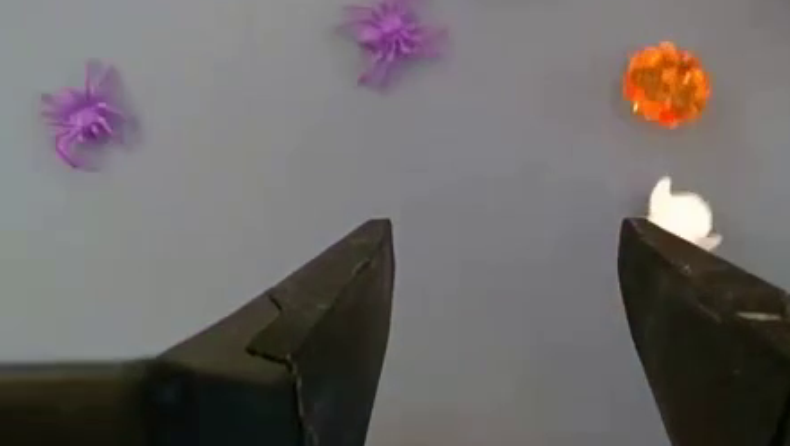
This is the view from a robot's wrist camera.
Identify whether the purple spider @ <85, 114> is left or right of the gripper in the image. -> left
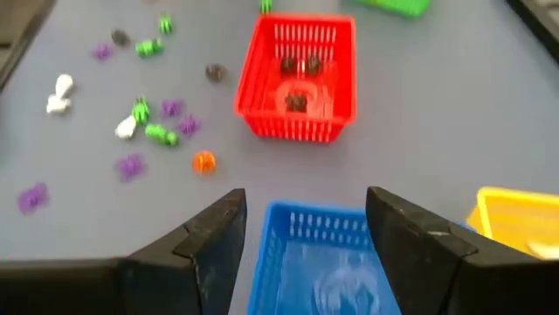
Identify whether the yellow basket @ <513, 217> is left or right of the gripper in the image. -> right
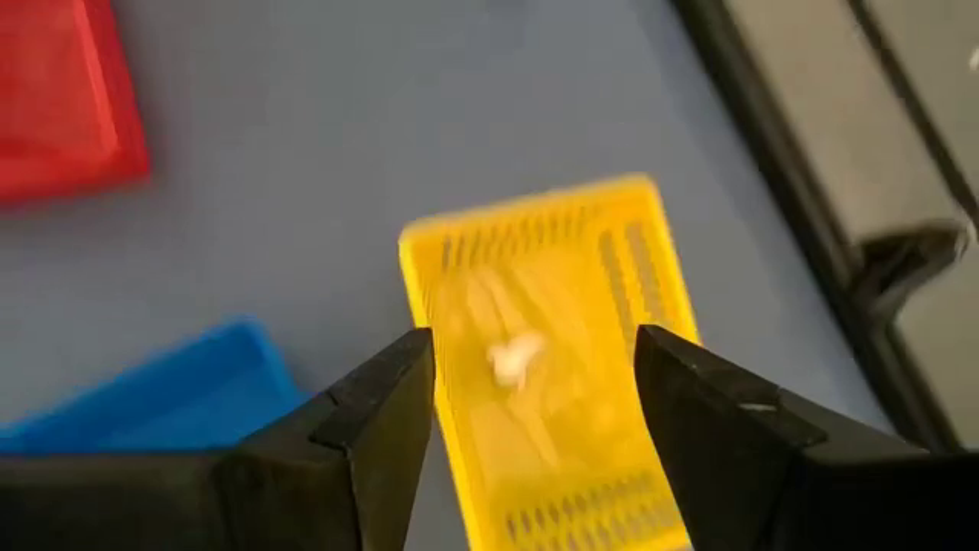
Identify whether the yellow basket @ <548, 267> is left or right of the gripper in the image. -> right
